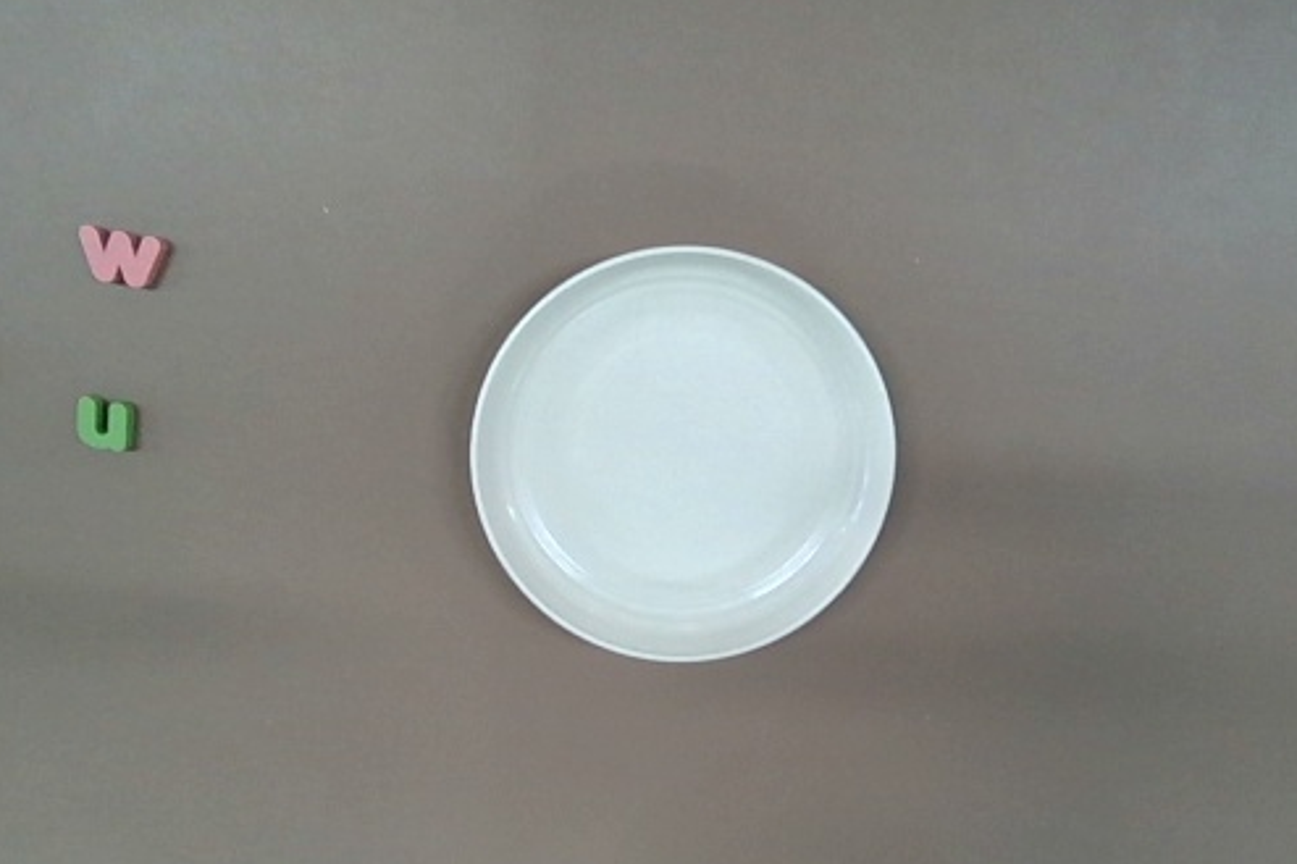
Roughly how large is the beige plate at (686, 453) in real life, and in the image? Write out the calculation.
Real size ≈ 19.9 cm
Edges: (471, 455), (896, 455)
Size in pixels = 896 - 471 = 425 px
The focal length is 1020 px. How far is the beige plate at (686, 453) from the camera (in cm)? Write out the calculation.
Distance = focal length · real size / size in pixels = 1020 · 19.9 / 425 = 47.8 cm
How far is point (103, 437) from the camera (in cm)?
48.7
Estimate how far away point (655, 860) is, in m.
0.56
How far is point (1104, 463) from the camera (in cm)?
50.1
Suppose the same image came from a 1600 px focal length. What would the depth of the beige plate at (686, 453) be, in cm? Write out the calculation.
Distance = focal length · real size / size in pixels = 1600 · 19.9 / 425 = 74.9 cm
